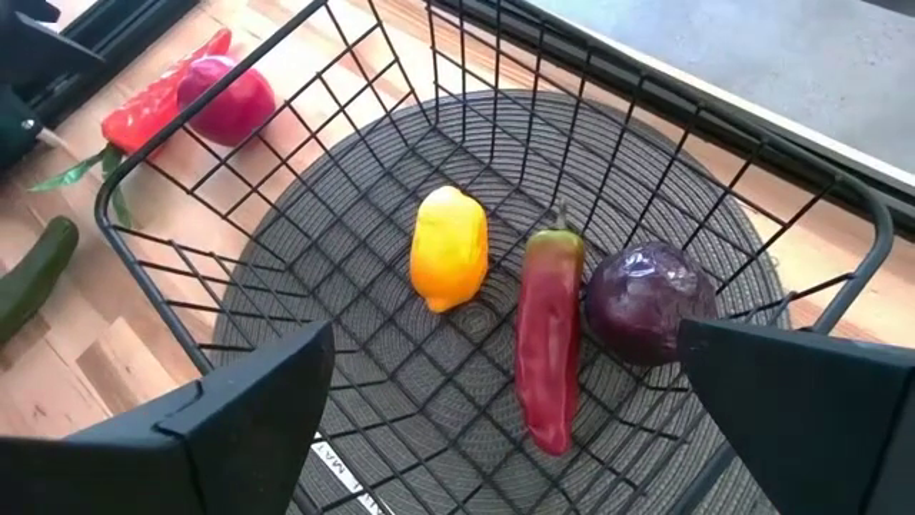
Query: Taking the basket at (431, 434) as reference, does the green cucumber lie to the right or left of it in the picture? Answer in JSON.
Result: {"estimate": "left"}
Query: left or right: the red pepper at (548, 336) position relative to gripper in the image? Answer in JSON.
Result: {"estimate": "right"}
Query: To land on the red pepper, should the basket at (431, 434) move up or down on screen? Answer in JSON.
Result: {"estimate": "up"}
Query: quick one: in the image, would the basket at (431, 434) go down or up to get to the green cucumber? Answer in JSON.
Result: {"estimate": "up"}
